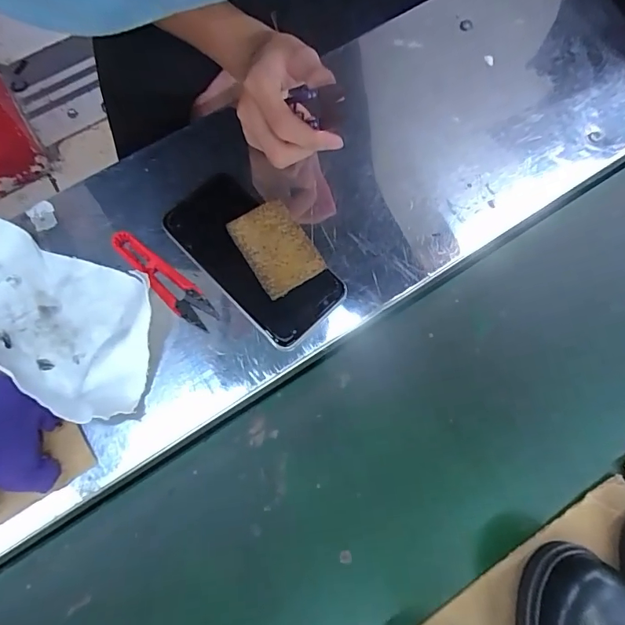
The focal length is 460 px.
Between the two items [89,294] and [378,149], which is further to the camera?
[378,149]

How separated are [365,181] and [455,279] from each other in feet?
0.37

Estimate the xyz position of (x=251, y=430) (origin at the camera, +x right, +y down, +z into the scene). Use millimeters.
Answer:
(-47, 92, 355)

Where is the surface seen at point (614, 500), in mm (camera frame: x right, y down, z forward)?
(227, 141, 344)

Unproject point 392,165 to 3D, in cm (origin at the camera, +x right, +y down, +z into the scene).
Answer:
(6.7, -12.4, 38.6)

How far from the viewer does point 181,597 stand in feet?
1.07

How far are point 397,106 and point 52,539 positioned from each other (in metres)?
0.44

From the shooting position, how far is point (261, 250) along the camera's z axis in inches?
13.65

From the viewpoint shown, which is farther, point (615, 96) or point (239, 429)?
point (615, 96)

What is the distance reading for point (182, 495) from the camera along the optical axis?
0.34m

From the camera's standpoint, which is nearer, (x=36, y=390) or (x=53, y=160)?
(x=36, y=390)

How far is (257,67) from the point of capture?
12.59 inches

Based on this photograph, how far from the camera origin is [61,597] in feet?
1.06

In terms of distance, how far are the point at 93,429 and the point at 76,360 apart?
0.05 meters

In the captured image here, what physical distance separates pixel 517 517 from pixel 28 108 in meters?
1.47

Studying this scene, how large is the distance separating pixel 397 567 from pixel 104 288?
11.86 inches

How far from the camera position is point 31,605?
12.66 inches

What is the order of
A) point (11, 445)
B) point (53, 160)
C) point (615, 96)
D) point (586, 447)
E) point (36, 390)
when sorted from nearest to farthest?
point (11, 445) < point (36, 390) < point (586, 447) < point (615, 96) < point (53, 160)

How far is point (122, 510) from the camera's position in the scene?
13.26 inches

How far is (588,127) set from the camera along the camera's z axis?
0.40 meters

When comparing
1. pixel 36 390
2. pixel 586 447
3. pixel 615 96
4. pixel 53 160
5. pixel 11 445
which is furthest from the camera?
pixel 53 160

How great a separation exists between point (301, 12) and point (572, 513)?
0.57 meters

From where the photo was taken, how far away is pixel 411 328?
1.235 ft
